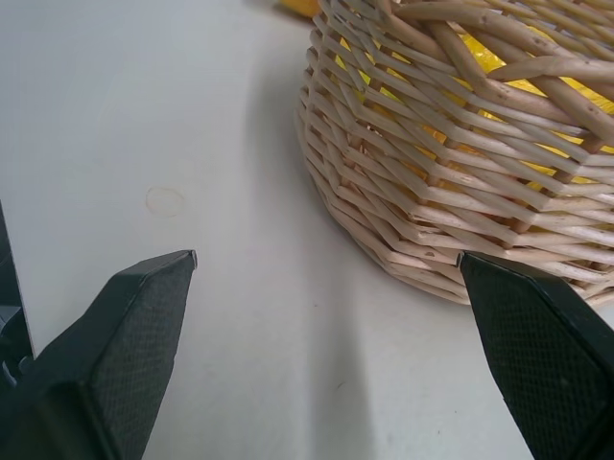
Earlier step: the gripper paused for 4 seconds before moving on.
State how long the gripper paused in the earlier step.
The gripper paused for 4 seconds.
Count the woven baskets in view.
One
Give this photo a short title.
Wicker basket on a pale tabletop
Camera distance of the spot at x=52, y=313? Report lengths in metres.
0.130
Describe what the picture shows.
A woven wicker basket with something yellow inside sits on a pale surface, with two dark gripper fingers in the foreground.
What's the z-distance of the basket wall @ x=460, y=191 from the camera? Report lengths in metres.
0.126
